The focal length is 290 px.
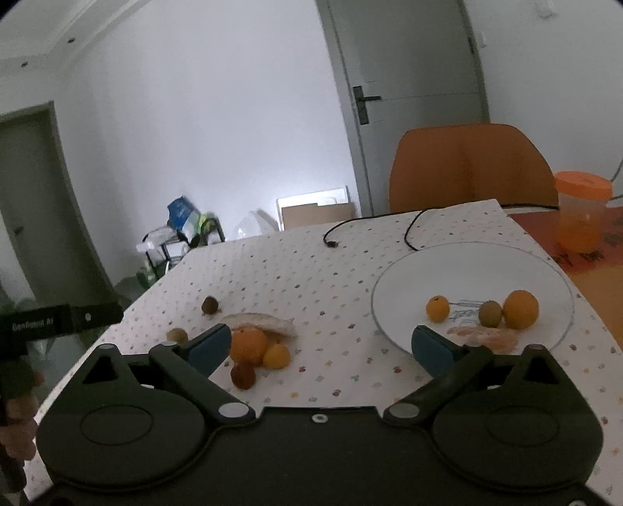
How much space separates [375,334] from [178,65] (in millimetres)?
2111

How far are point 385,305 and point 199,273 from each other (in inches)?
14.85

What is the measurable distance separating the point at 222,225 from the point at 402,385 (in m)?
1.94

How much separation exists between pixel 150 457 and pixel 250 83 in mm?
1887

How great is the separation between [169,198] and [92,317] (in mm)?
2074

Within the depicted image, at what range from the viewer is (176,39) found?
55.12 inches

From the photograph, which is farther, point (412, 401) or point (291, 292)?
point (291, 292)

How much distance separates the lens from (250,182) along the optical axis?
1.80 meters

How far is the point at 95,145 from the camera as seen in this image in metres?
1.83

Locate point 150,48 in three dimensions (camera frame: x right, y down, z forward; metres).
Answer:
(-1.235, -1.534, 1.432)

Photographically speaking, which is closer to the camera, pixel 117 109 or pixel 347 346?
pixel 347 346

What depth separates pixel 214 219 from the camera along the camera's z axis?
1.91m

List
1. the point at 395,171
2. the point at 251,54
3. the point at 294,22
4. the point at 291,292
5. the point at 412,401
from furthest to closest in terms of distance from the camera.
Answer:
the point at 251,54
the point at 294,22
the point at 395,171
the point at 291,292
the point at 412,401

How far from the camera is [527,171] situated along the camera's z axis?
587 millimetres

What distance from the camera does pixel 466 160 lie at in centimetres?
67.4

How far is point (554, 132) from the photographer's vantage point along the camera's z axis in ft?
2.53

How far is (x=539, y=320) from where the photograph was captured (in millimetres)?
211

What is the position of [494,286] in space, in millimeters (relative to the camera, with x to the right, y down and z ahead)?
(194, 31, 283)

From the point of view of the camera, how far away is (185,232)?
1775 millimetres

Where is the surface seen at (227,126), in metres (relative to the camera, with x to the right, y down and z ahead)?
(-0.591, -0.840, 1.660)

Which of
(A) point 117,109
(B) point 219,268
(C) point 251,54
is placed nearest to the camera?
(B) point 219,268

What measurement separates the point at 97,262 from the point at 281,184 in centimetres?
191.1

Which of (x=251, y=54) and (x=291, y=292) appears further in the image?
(x=251, y=54)
